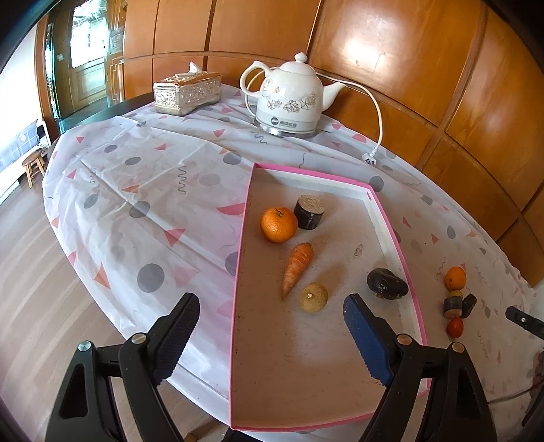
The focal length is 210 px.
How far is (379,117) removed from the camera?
1.198 ft

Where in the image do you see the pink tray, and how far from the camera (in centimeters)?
(335, 346), 16.3 centimeters

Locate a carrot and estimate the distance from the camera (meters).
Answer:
(297, 266), 0.200 meters

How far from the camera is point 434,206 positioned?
0.356 meters

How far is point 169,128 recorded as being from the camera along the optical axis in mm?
402

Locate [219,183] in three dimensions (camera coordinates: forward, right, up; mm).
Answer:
(296, -76, 56)

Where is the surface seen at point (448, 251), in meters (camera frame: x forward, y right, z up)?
(0.312, 0.359, -0.052)

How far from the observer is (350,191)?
315 millimetres

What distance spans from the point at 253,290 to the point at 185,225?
11.1 centimetres

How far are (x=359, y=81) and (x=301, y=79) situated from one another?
0.177 metres

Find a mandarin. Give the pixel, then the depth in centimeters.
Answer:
(278, 224), 21.3 centimeters

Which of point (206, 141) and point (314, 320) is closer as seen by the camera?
point (314, 320)

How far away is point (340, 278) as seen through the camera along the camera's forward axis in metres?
0.217

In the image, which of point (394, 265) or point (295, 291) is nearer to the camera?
point (295, 291)

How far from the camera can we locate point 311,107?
400 millimetres

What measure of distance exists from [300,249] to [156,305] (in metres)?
0.152

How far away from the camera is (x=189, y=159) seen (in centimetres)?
32.6

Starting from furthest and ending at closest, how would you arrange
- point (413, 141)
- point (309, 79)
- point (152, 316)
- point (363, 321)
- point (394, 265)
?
point (413, 141) > point (309, 79) > point (394, 265) > point (152, 316) > point (363, 321)

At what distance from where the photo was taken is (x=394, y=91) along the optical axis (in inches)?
14.99

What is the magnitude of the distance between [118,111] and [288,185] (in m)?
0.643

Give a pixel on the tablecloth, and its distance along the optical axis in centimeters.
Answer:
(136, 190), 25.7 centimeters
